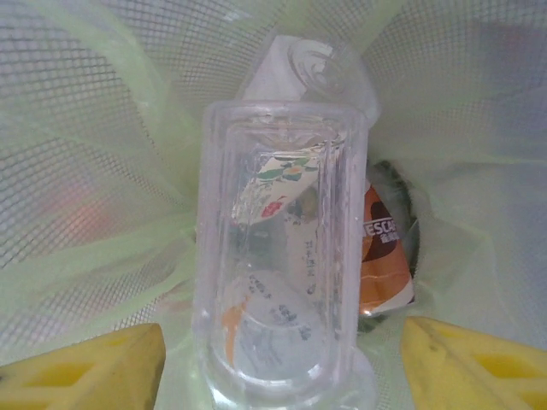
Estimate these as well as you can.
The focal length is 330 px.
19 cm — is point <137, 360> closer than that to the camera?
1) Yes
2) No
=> 1
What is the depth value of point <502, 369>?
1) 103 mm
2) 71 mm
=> 2
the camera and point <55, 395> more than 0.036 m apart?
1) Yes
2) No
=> 1
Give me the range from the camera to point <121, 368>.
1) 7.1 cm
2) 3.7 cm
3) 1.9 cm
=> 1
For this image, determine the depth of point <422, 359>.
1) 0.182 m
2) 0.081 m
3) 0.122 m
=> 2
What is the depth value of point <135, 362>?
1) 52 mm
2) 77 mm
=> 2
